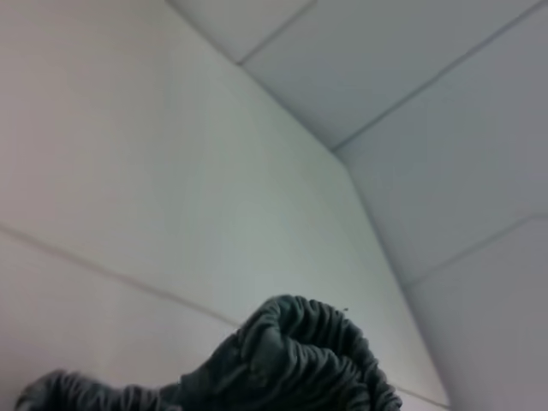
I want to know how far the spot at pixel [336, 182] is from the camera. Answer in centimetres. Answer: Maybe 107.0 centimetres.
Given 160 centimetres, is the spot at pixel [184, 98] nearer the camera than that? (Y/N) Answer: Y.
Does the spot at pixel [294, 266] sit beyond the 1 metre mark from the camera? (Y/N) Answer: N.
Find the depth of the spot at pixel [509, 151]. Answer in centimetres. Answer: Close to 91.2 centimetres.
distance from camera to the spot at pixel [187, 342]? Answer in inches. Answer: Maybe 15.8 inches.
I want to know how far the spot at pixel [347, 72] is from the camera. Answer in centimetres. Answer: Depth: 99.7 centimetres.
